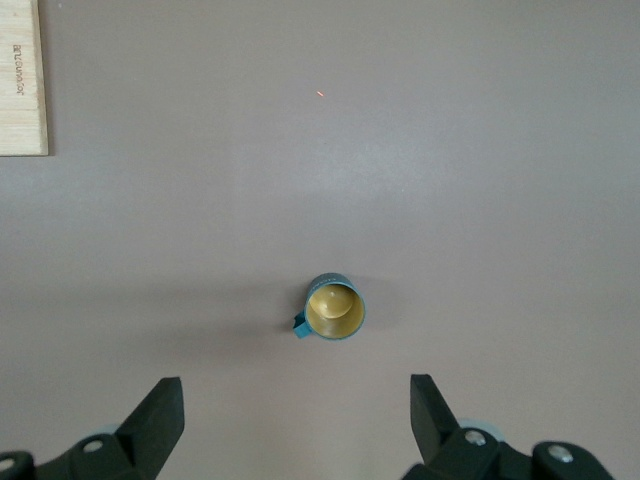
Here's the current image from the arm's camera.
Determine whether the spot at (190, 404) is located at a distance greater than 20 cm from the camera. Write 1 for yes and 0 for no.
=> 1
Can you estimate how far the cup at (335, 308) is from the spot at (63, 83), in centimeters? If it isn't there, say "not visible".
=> approx 53.1 cm
